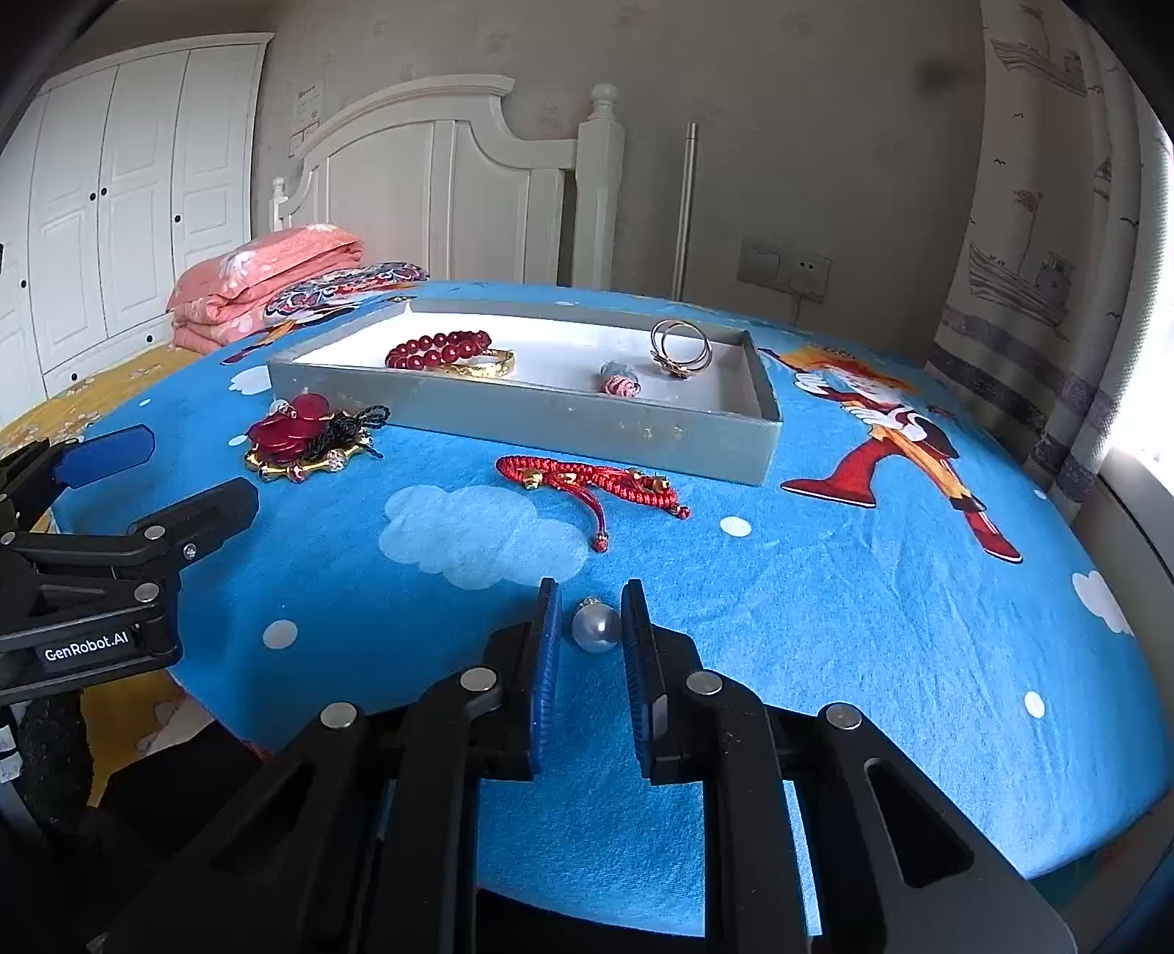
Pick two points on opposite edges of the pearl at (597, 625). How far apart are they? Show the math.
Physical span: about 1.4 cm
Endpoints: (587, 651), (607, 604)
Apparent span = sqrt((607 - 587)^2 + (651 - 604)^2) = 51 px
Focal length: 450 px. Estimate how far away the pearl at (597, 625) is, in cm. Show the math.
Depth = focal length * physical span / apparent span = 450 * 1.4 / 51 = 12.4 cm
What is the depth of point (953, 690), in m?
0.10
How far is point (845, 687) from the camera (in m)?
0.11
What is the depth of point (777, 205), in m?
0.68
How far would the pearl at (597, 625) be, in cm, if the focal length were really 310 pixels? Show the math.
Depth = focal length * physical span / apparent span = 310 * 1.4 / 51 = 8.5 cm
